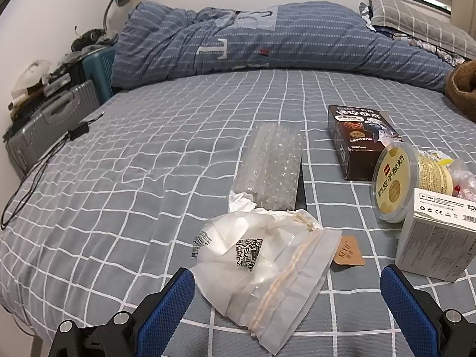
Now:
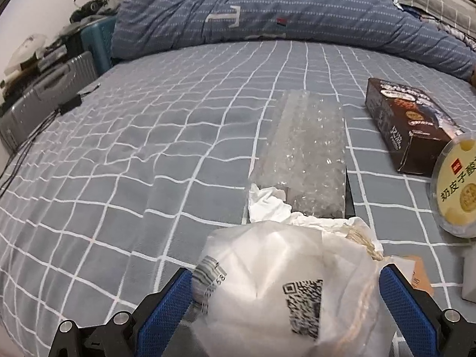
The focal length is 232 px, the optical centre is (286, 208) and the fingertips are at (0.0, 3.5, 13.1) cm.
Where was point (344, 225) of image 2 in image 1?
[292, 213]
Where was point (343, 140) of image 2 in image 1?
[299, 158]
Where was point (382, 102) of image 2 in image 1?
[335, 125]
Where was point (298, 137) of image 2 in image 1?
[263, 159]
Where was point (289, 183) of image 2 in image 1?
[255, 189]
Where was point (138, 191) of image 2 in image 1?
[152, 202]
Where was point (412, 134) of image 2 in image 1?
[350, 149]
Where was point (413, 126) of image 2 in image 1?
[353, 143]
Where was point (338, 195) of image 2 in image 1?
[289, 196]
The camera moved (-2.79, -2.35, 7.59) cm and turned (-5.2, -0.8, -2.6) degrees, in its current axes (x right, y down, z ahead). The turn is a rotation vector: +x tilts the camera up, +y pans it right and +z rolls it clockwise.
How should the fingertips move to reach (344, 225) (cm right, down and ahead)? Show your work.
In image 1: (292, 213)
Lens distortion: small
Without the rotation = (292, 213) rotated by (5.2, 0.8, 2.6) degrees = (296, 192)
Parallax in x = 296 - 344 = -48 px
Pixels from centre = 296 - 286 = 10 px
Depth = (focal length × move right - pixels from centre × move ahead) / parallax = (232 × (-2.79) - 10 × 7.59) / (-48) = (-647.28 - 75.9) / (-48) = -723.18 / (-48) = 15.1 cm
Right of the camera = (x - centre x) × depth / focal length = (344 - 286) × 15.1 / 232 = 3.8 cm
Down from the camera = (y - centre y) × depth / focal length = (225 - 208) × 15.1 / 232 = 1.1 cm
Offset = (right, down, depth) - fingertips = (3.8, 1.1, 15.1) - (0.0, 3.5, 13.1) = (3.8, -2.4, 2.0) cm
If I closed now, would that point be between the fingertips? no
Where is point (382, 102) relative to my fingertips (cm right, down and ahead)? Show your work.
In image 1: (335, 125)
Lens distortion: too large to triangulate
Depth by eye ≈ 23.3 cm
Right of the camera ≈ 11.2 cm
Down from the camera ≈ -12.4 cm
Offset = (right, down, depth) - fingertips = (11.2, -12.4, 23.3) - (0.0, 3.5, 13.1) = (11.2, -15.9, 10.2) cm
If I closed now, would that point be between the fingertips? no
